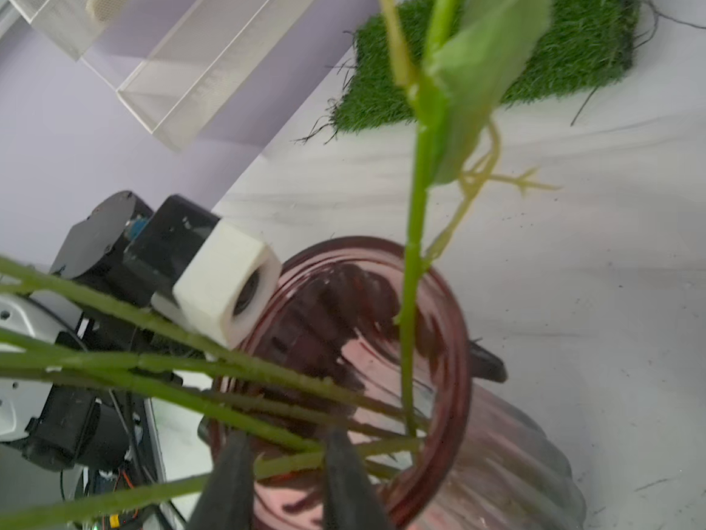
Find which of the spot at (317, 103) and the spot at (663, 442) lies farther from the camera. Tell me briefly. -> The spot at (317, 103) is deeper.
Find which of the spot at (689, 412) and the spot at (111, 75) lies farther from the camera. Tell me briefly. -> The spot at (111, 75) is deeper.
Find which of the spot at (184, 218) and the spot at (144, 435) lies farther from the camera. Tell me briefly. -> The spot at (144, 435) is deeper.
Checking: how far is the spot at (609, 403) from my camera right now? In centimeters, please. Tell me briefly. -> About 29.9 cm from the camera.
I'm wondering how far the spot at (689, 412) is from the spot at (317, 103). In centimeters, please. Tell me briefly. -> 58.2 cm or so.
